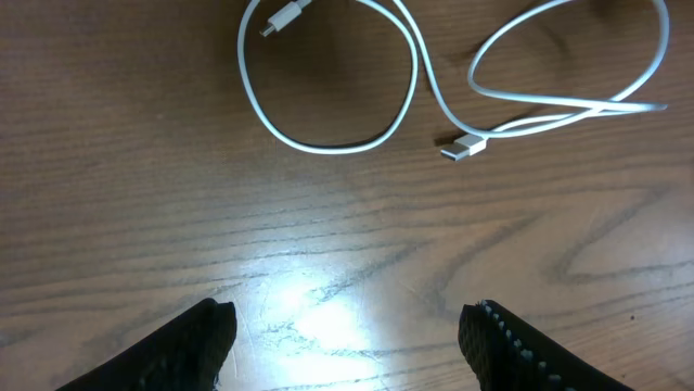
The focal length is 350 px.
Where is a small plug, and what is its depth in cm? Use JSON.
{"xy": [468, 146], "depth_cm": 21.5}
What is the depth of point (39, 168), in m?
0.173
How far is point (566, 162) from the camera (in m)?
0.234
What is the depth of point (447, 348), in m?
0.238
